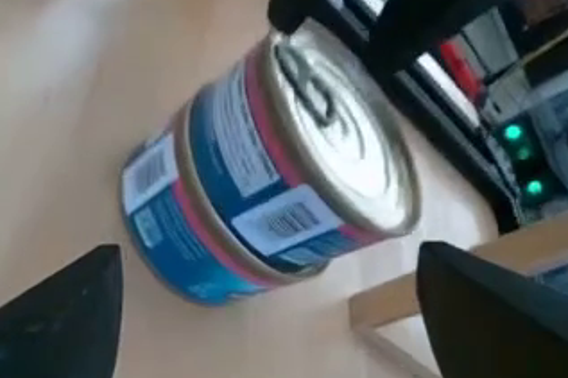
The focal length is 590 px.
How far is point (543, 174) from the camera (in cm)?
311.3
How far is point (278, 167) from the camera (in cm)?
17.6
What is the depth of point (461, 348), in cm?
9.0
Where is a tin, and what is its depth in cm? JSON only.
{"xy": [305, 165], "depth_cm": 17.2}
